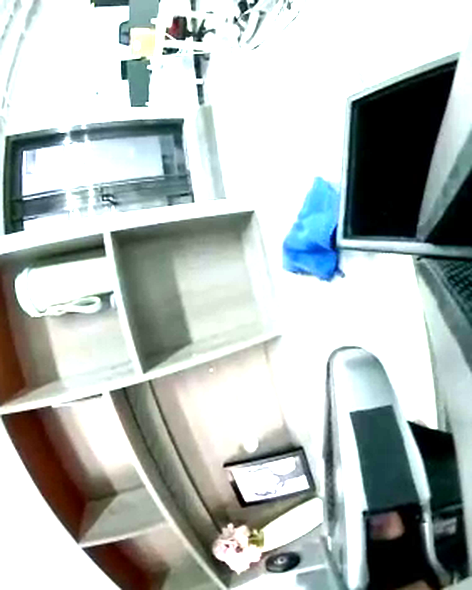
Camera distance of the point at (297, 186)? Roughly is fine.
321 mm
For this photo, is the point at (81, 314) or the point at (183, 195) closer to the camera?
the point at (81, 314)
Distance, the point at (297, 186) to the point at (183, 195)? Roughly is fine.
3087 mm
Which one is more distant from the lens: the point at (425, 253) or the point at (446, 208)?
the point at (425, 253)
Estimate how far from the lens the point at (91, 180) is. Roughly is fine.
2745 mm
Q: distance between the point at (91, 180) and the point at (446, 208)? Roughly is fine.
3499 mm
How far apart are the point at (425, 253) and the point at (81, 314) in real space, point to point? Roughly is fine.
593 mm
